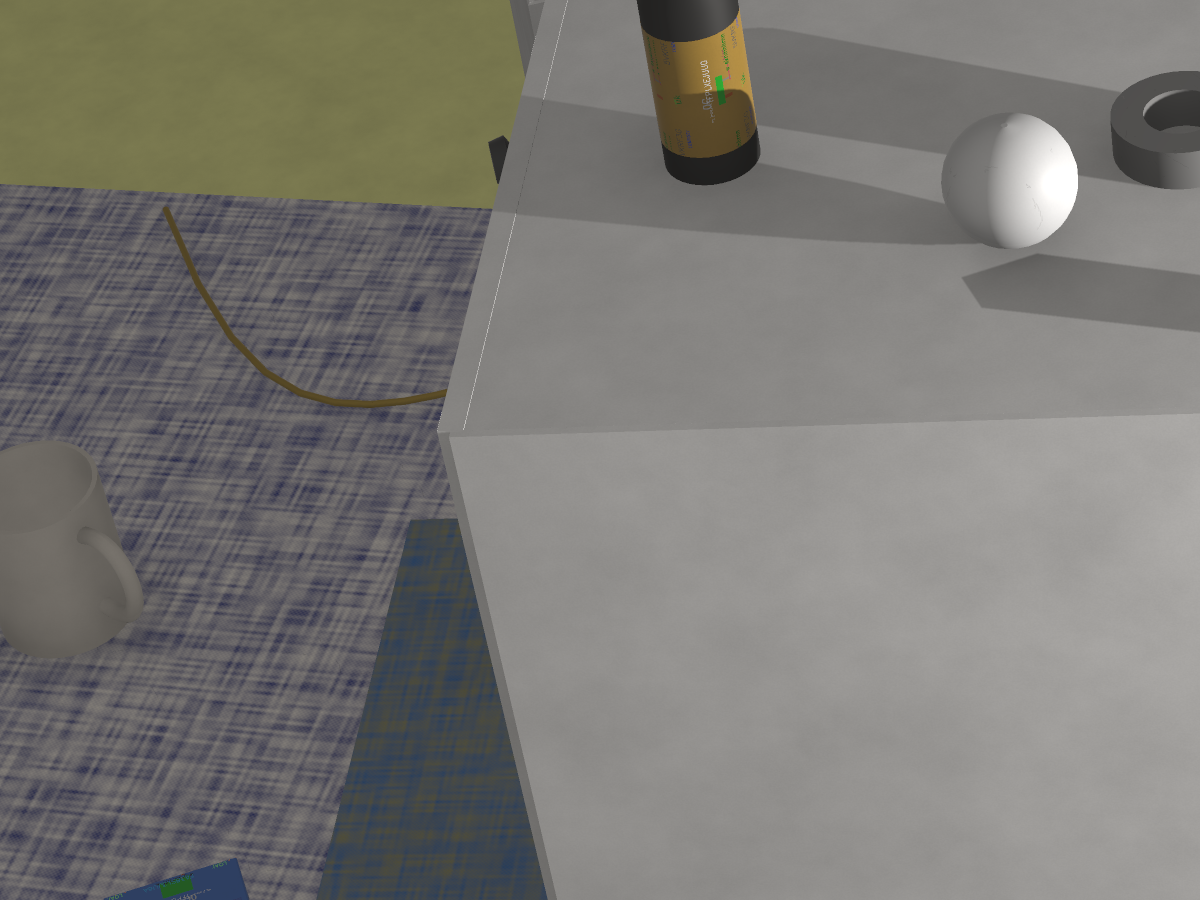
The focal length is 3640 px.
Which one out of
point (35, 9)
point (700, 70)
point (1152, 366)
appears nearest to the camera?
point (1152, 366)

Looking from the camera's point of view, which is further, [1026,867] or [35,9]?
[35,9]

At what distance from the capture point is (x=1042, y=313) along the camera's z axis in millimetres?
1492

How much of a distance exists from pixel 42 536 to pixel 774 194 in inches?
24.75

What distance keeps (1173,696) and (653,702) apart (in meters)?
0.222

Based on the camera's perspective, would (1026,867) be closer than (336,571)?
Yes

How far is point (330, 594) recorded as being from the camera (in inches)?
83.23

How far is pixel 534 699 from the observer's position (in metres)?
1.584

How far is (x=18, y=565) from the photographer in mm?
2062

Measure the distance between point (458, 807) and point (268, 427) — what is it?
0.370 m

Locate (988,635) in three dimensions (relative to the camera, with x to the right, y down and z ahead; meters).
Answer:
(0.163, 0.078, 1.524)

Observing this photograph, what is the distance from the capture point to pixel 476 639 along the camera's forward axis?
2.062 m

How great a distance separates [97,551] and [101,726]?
3.97 inches

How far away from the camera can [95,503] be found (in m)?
2.070

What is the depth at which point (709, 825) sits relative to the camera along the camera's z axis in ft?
5.321

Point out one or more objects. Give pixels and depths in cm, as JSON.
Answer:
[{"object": "ball", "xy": [1009, 180], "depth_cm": 148.9}]

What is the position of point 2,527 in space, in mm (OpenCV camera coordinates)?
(-349, 45, 2127)

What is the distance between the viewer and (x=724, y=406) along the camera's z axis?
58.19 inches
